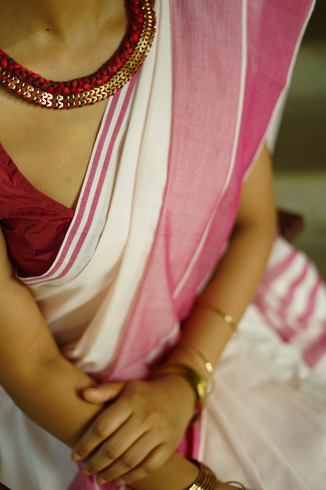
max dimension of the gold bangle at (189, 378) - 6.2 cm
